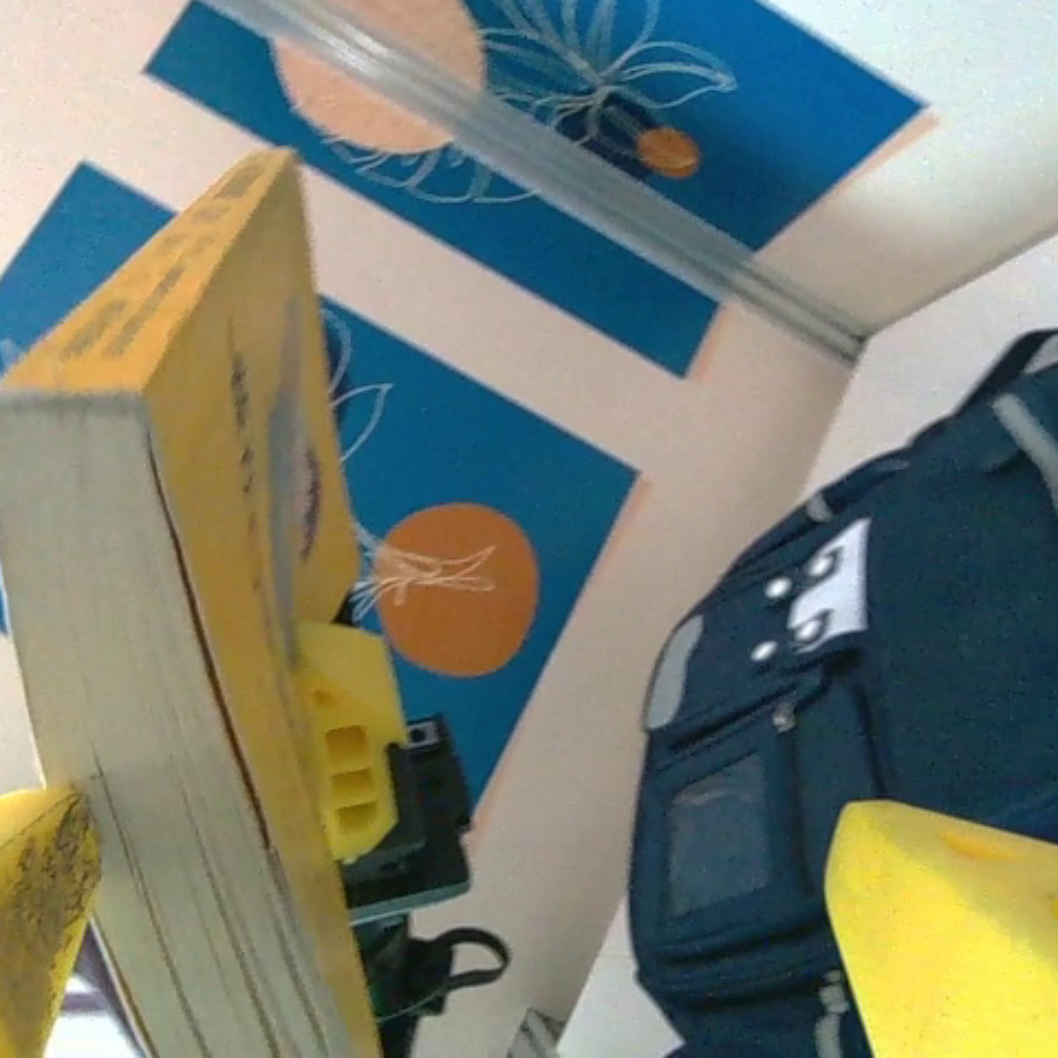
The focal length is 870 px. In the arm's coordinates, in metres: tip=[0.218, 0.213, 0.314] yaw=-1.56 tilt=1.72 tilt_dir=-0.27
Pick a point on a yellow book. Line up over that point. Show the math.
Yellow book: at (170, 505)
Where the gripper would land: (460, 838)
Offset right in the picture ≈ 0.019 m, after correcting for the viewing angle (in raw pixels, the point is left of the landing spot)
Offset up in the picture ≈ -0.008 m, after correcting for the viewing angle (in raw pixels, the point is above the landing spot)
Picture right, in the arm's axes = (cos(yaw), sin(yaw)) = (cos(-1.56), sin(-1.56)) = (0.011, -1.000)
Picture up, in the arm's axes = (-sin(yaw), cos(yaw)) = (1.000, 0.011)
Move = offset right · picture right + offset up · picture up = 0.019 · (0.011, -1.000) + (-0.008) · (1.000, 0.011) = (-0.008, -0.019) m
Target = tip + move = (0.218, 0.213) + (-0.008, -0.019) = (0.210, 0.194) m
Distance to move = √((-0.008)² + (-0.019)²) = 0.021 m
Lined up to begin with (within 0.02 m)? 0.021 ≥ 0.02, so no
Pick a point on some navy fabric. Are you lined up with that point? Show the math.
Navy fabric: at (889, 649)
Where the gripper would land: (460, 838)
Offset right in the picture ≈ 0.039 m
Offset up in the picture ≈ 0.323 m
Picture right, in the arm's axes = (cos(yaw), sin(yaw)) = (cos(-1.56), sin(-1.56)) = (0.011, -1.000)
Picture up, in the arm's axes = (-sin(yaw), cos(yaw)) = (1.000, 0.011)
Move = offset right · picture right + offset up · picture up = 0.039 · (0.011, -1.000) + 0.323 · (1.000, 0.011) = (0.323, -0.035) m
Target = tip + move = (0.218, 0.213) + (0.323, -0.035) = (0.541, 0.178) m
Distance to move = √(0.323² + (-0.035)²) = 0.325 m
Lined up (within 0.02 m)? 0.325 ≥ 0.02, so no
